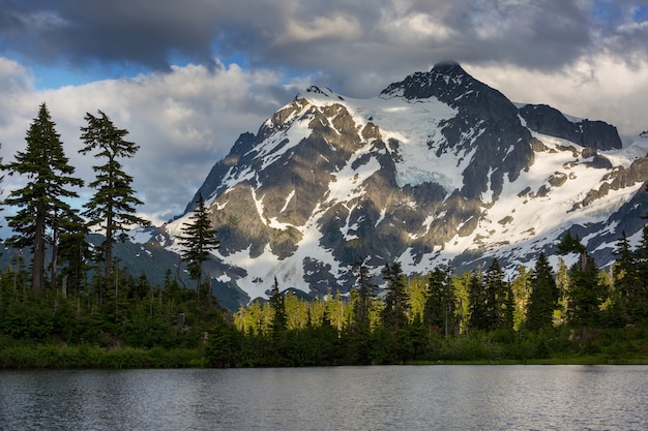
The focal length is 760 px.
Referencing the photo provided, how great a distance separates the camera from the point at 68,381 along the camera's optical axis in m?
75.7

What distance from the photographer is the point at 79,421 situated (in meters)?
51.0

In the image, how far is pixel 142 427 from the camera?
162ft

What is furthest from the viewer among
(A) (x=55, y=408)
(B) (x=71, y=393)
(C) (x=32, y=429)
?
(B) (x=71, y=393)

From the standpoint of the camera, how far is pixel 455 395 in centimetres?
6838

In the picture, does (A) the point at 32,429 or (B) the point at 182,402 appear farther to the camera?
(B) the point at 182,402

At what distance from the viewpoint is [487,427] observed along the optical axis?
4859 cm

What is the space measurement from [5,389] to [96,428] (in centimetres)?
2291

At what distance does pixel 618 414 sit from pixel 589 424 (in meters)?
4.88

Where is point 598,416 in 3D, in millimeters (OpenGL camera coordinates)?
(18821, -13752, -52344)

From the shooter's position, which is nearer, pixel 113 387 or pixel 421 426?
pixel 421 426

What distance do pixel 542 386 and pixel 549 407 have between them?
61.6 feet

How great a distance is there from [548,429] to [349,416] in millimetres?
14431

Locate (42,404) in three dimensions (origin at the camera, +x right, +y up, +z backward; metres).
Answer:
(-21.26, -14.33, -57.81)

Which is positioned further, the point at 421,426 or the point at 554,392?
the point at 554,392

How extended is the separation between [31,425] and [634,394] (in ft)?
155

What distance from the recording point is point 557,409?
56.3 m

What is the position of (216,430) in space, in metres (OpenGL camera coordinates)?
(-6.75, -13.57, -48.16)

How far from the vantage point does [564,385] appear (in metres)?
75.9

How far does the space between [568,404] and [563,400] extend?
304 cm

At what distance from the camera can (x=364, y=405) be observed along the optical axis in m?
61.5

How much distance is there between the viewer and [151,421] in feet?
172

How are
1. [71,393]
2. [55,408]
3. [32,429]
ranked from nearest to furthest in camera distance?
[32,429], [55,408], [71,393]
